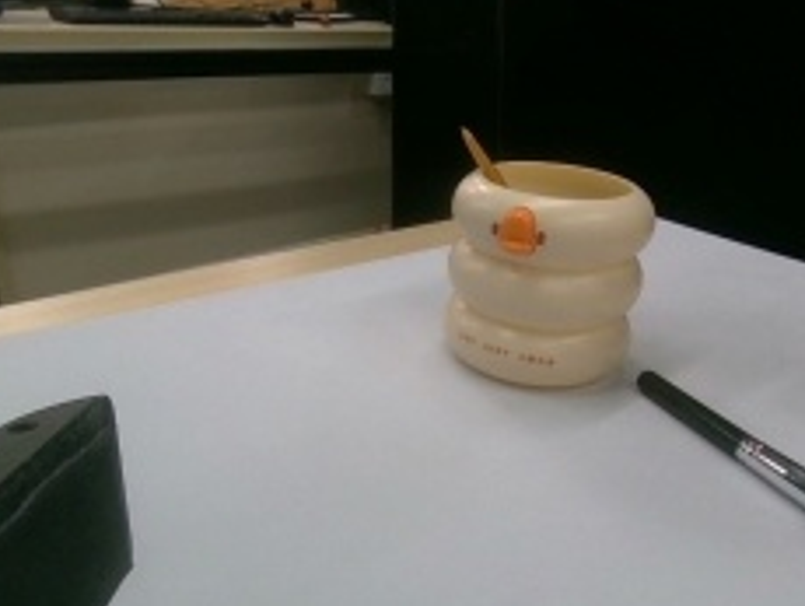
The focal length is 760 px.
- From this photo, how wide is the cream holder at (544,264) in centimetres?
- 9.7 centimetres wide.
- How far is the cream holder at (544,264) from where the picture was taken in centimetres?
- It's roughly 35.9 centimetres from the lens.
